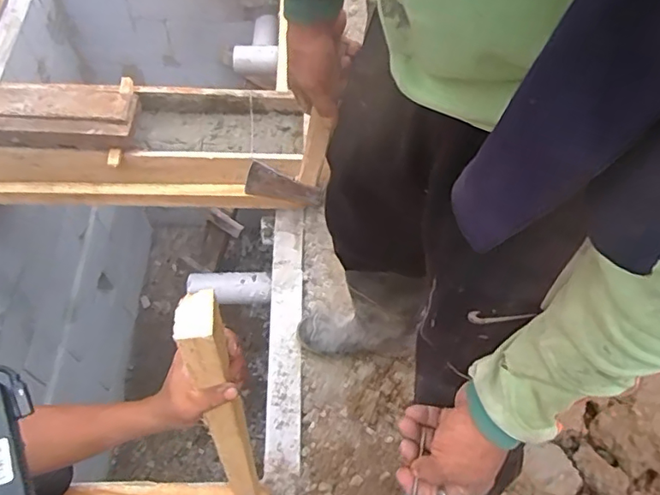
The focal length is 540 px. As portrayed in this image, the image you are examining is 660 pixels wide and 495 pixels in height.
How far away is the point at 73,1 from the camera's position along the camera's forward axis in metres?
1.806

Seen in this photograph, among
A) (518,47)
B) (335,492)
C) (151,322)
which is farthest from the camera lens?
(151,322)

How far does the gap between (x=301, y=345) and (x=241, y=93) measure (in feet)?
2.095

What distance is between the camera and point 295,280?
1234mm

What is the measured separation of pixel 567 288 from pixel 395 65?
21.4 centimetres

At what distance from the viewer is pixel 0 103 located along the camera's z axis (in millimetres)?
1127

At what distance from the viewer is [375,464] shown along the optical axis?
40.54 inches

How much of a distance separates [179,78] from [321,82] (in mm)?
1681

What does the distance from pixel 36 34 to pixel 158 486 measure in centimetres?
146.6

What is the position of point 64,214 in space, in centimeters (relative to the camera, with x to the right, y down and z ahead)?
(-100.9, -12.5, 199.5)

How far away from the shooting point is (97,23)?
6.218 ft

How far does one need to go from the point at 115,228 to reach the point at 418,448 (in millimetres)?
2139

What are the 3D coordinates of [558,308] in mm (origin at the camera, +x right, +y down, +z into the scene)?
(166, 45, 402)

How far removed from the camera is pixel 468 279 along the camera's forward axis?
495 mm

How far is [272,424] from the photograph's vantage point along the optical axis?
1.066 m

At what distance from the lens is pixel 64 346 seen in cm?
197.5

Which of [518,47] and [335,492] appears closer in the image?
[518,47]

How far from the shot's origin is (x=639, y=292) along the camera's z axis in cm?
33.9

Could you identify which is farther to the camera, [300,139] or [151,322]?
[151,322]

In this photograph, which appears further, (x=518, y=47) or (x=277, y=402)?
(x=277, y=402)

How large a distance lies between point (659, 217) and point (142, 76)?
212.7 centimetres

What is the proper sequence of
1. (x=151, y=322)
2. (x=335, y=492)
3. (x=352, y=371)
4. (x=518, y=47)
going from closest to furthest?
(x=518, y=47) < (x=335, y=492) < (x=352, y=371) < (x=151, y=322)

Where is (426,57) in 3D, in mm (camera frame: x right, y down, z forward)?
(70, -138, 400)
